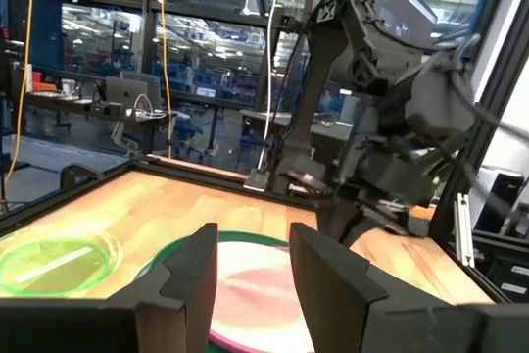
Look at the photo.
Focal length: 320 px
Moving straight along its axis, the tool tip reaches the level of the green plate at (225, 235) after 11.1 in.
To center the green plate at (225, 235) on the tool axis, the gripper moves 0.3 in left and 6.4 in down.
